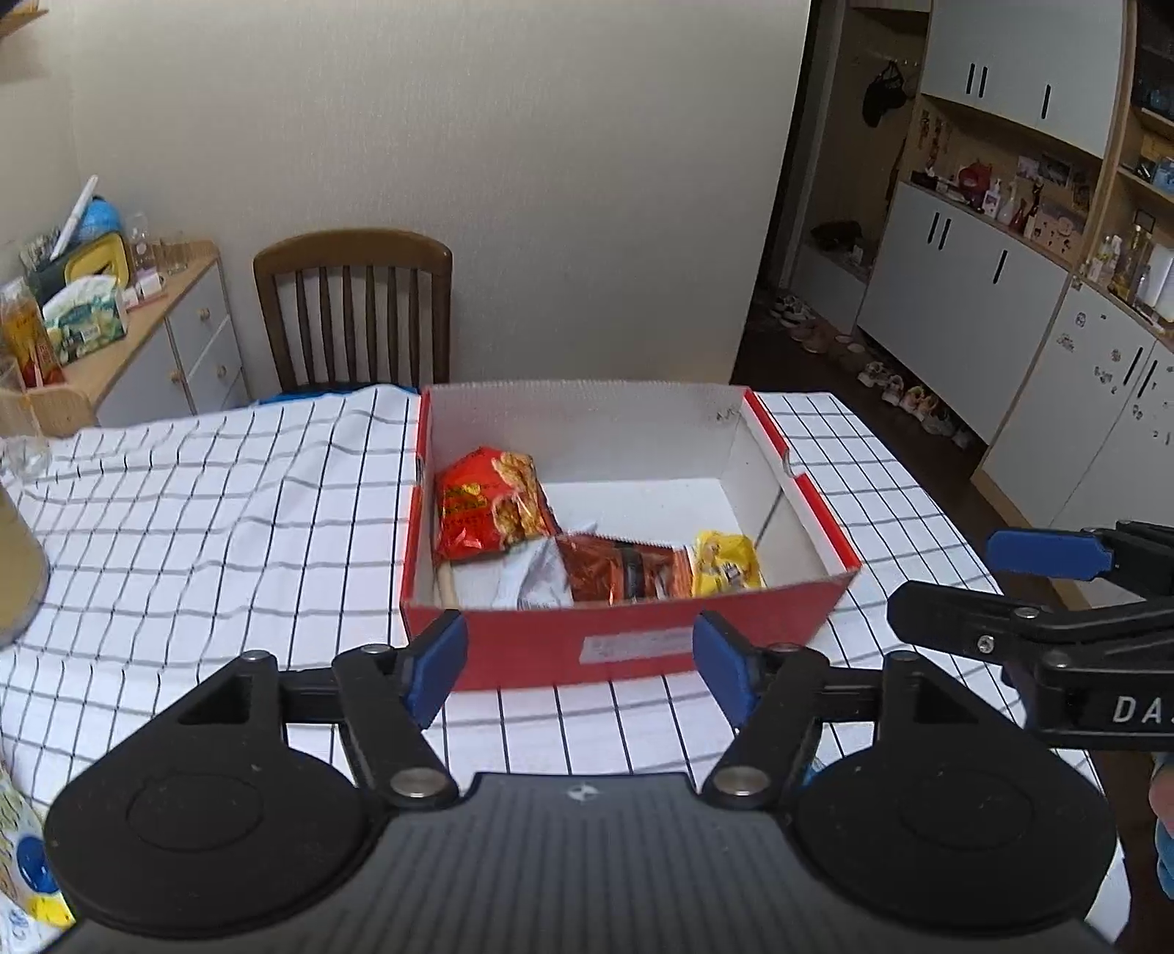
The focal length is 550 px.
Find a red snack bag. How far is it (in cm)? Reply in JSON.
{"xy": [489, 507], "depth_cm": 40.9}
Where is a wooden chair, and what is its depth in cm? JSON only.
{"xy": [356, 309], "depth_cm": 111.0}
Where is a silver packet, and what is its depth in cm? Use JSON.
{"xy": [533, 577], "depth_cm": 38.6}
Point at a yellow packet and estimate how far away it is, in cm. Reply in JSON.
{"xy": [727, 562], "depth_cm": 38.1}
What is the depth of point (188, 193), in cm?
80.8
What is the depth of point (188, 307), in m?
0.801
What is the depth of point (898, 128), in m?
2.071
